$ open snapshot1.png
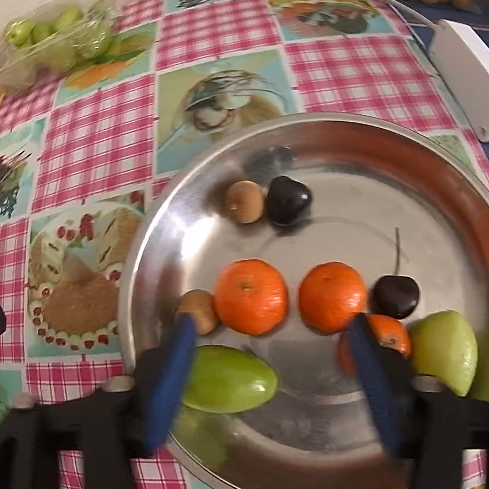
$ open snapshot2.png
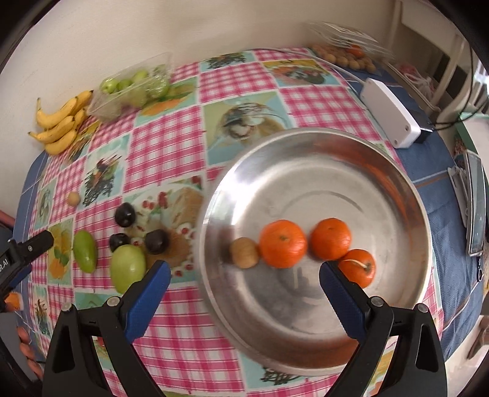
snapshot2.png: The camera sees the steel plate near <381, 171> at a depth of 6.4 in.
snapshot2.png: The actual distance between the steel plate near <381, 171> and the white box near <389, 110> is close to 4.4 in.
